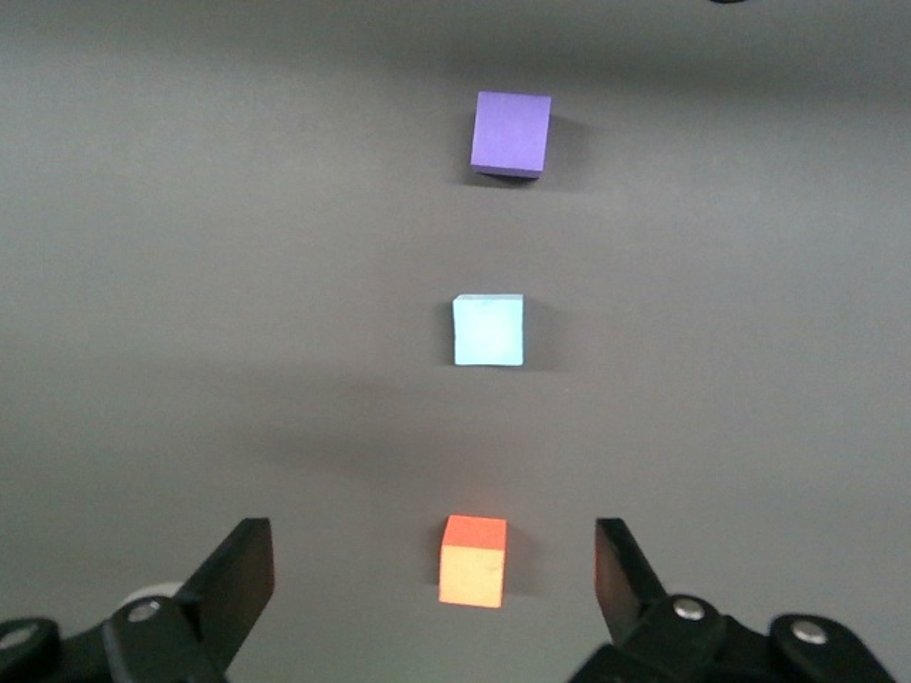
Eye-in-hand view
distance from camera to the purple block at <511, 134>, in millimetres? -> 466 mm
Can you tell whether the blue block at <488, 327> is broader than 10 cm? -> No
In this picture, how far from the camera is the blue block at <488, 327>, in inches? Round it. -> 19 in
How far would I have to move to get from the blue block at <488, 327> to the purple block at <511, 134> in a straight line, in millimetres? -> 167 mm
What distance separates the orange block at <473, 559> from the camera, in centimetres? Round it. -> 54 cm
